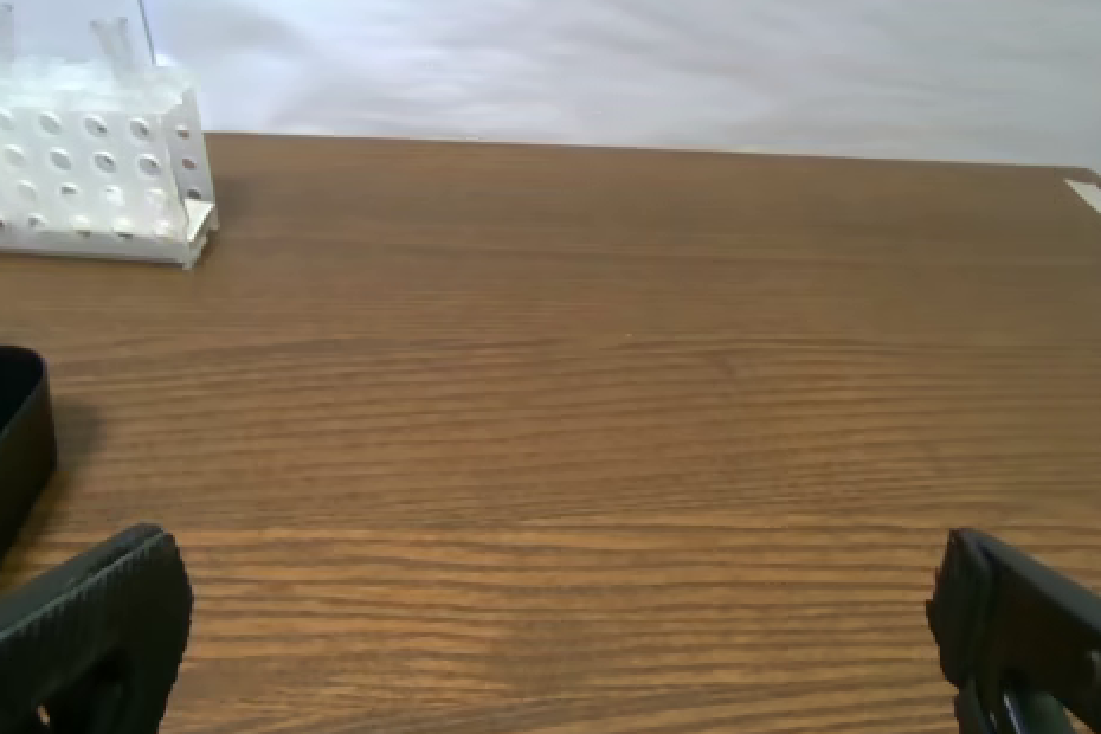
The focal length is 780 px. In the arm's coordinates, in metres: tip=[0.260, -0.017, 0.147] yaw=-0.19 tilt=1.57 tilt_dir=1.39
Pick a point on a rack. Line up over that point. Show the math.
Rack: pixel (13, 164)
Where the gripper would land: below the picture
Offset right in the picture ≈ -0.295 m
Offset up in the picture ≈ 0.289 m
Picture right, in the arm's axes = (cos(yaw), sin(yaw)) = (cos(-0.19), sin(-0.19)) = (0.982, -0.189)
Picture up, in the arm's axes = (-sin(yaw), cos(yaw)) = (0.189, 0.982)
Move = offset right × picture right + offset up × picture up = -0.295 × (0.982, -0.189) + 0.289 × (0.189, 0.982) = (-0.235, 0.340) m
Target = tip + move = (0.260, -0.017) + (-0.235, 0.340) = (0.025, 0.323) m
Length of the move = √((-0.235)² + 0.340²) = 0.413 m
Already lined up (within 0.02 m)? 0.413 ≥ 0.02, so no
